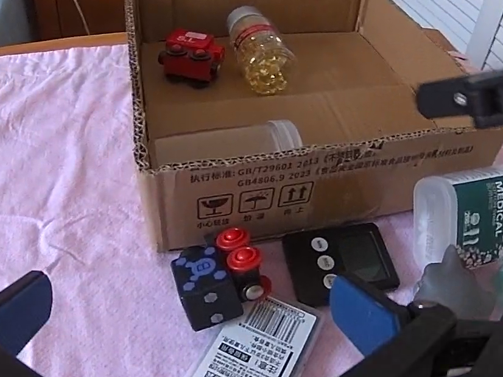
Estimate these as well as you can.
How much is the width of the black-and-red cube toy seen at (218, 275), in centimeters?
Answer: Something like 4.7 centimeters.
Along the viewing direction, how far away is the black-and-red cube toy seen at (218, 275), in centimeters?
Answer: Maybe 23.3 centimeters.
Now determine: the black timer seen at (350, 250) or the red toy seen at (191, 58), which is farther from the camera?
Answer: The red toy is deeper.
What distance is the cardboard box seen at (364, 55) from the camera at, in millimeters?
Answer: It's 432 millimeters away.
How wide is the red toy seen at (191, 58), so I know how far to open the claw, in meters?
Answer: 0.050 meters
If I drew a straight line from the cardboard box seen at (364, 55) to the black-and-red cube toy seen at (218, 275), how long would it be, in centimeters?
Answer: Roughly 30.8 centimeters.
